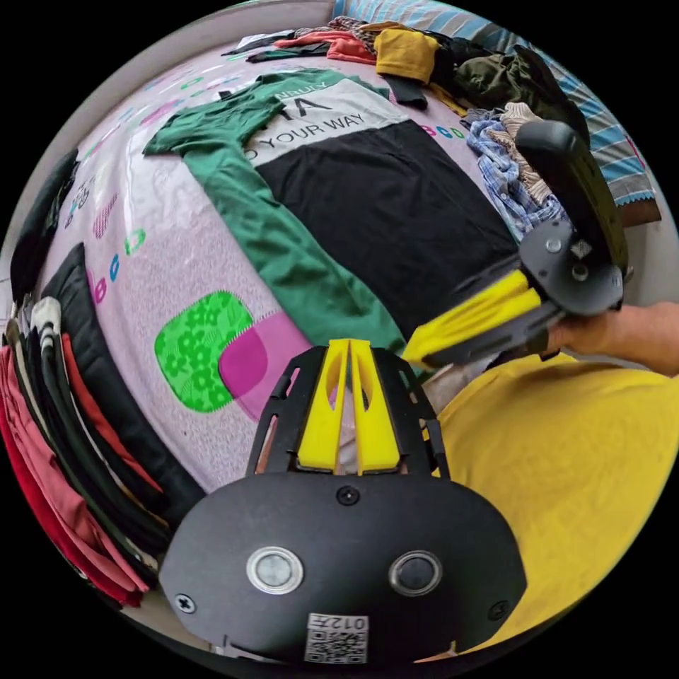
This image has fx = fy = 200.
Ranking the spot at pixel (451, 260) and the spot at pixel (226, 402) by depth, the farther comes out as the spot at pixel (451, 260).
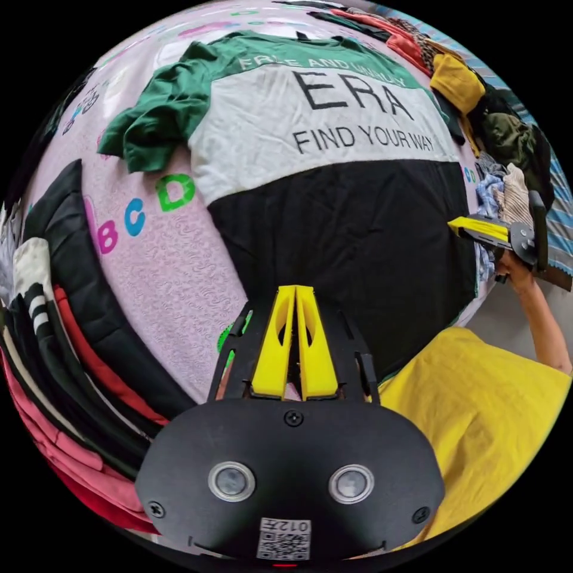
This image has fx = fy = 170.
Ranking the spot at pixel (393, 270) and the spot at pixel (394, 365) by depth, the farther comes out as the spot at pixel (394, 365).
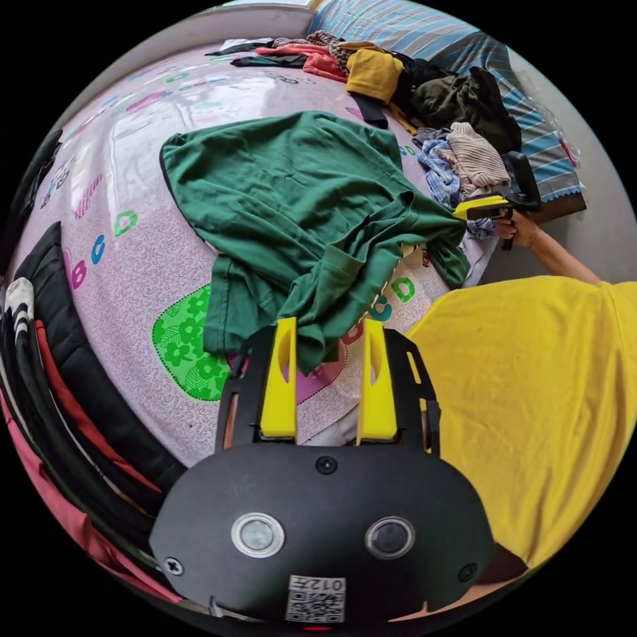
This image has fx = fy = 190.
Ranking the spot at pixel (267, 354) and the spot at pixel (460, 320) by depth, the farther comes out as the spot at pixel (460, 320).
